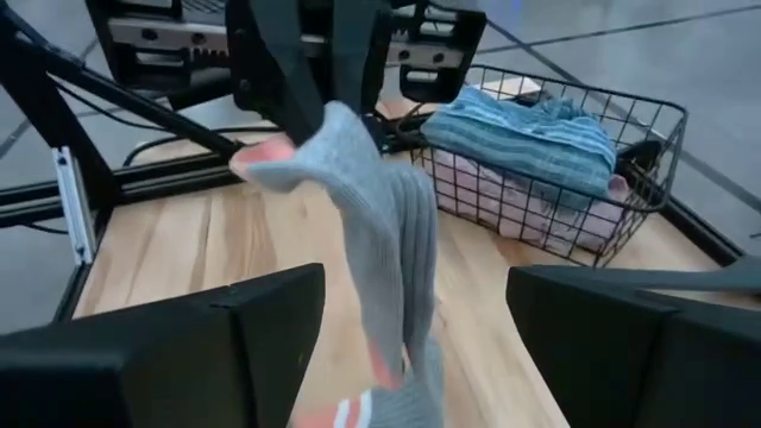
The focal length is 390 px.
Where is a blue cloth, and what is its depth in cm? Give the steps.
Pixel: (545, 142)
Edges: (430, 116), (614, 154)
Apparent size = sqrt((614 - 430)^2 + (154 - 116)^2) = 188 px
Actual size ≈ 20.1 cm
Distance = focal length * actual size / apparent size = 390 * 20.1 / 188 = 41.7 cm
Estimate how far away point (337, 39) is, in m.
0.167
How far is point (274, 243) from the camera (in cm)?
49.7
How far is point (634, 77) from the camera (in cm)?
270.1
